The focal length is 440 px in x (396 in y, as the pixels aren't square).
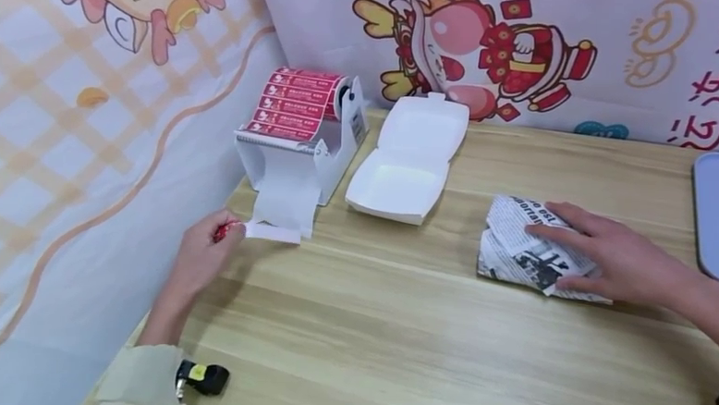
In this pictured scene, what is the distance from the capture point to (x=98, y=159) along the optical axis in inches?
21.05

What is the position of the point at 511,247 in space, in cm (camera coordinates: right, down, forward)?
(18.0, 5.8, 51.6)

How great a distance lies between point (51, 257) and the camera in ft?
1.745

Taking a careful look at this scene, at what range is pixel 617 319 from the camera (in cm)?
49.4

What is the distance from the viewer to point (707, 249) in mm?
505

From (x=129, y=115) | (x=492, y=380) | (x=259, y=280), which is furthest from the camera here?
(x=259, y=280)

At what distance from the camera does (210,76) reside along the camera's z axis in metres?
0.630

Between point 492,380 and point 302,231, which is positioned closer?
point 492,380

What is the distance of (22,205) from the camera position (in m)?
0.476

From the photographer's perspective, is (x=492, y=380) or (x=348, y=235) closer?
(x=492, y=380)

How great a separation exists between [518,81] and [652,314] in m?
0.383

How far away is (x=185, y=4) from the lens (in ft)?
1.830

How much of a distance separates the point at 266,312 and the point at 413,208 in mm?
236

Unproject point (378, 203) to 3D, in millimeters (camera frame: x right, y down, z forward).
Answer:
(26, 1, 600)

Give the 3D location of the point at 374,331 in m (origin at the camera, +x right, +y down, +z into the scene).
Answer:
(0.018, 0.170, 0.544)

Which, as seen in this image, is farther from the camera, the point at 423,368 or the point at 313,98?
the point at 313,98

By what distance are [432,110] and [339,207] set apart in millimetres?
223

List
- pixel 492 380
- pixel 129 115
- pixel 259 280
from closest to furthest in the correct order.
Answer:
pixel 492 380
pixel 129 115
pixel 259 280

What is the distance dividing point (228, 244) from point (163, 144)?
190mm

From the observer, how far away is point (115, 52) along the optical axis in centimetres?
50.1

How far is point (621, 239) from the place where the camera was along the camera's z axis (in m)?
0.440

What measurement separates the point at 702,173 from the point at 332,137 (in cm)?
50.9

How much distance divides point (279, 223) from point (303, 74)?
24.2 centimetres
